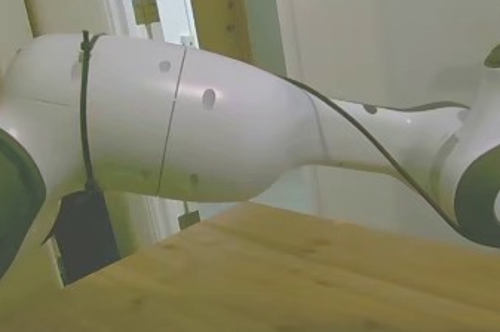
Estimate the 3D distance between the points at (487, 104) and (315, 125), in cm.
14.1
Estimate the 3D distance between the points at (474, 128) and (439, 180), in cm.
4.9
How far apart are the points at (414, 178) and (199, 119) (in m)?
0.226
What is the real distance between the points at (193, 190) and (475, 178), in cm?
20.3
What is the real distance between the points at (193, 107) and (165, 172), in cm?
4.6
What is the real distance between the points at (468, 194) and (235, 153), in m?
0.177
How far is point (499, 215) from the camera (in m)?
0.435
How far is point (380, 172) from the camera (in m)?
0.547
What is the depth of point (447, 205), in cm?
45.8
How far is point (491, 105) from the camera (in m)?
0.450
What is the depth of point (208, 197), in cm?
39.6
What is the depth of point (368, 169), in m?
0.540
